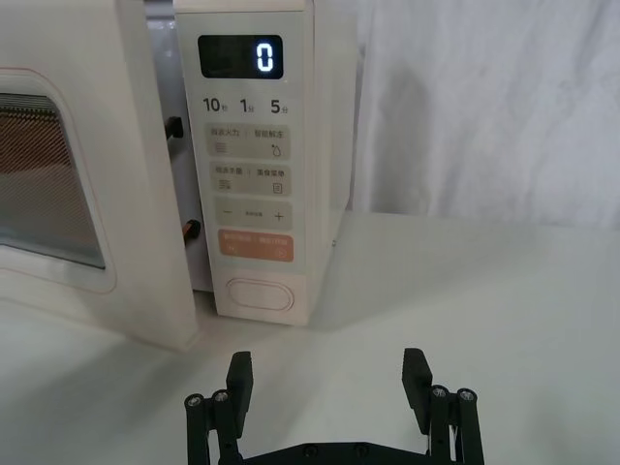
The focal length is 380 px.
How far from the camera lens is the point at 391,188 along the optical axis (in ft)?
2.015

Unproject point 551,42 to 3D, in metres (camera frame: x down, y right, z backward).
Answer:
(-0.247, 0.310, -0.483)

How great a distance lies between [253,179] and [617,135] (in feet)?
1.737

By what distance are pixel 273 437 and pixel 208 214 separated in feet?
0.530

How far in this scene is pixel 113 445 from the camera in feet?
0.800

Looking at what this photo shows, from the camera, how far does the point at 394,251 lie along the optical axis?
46.1 cm

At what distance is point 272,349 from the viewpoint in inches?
12.53

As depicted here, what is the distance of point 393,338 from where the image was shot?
1.086ft

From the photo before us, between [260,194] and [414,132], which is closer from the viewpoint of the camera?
[260,194]

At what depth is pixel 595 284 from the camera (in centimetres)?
40.1

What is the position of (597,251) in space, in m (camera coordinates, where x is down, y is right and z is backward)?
(0.020, 0.351, -0.461)

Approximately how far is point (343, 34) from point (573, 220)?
46.8 centimetres

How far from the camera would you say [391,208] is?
24.77 inches

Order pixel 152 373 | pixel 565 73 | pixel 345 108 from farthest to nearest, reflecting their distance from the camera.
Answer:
pixel 565 73
pixel 345 108
pixel 152 373

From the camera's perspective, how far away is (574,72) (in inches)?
19.38

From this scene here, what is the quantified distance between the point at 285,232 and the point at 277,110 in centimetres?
8.6

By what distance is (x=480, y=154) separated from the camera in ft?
1.845

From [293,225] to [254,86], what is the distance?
9.7 cm

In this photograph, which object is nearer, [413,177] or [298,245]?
[298,245]

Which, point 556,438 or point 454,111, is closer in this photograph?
point 556,438

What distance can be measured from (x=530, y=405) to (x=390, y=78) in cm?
43.8

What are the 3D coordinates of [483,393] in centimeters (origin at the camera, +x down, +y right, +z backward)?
(11.8, 12.9, -28.0)

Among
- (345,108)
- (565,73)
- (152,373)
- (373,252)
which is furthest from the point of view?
(565,73)
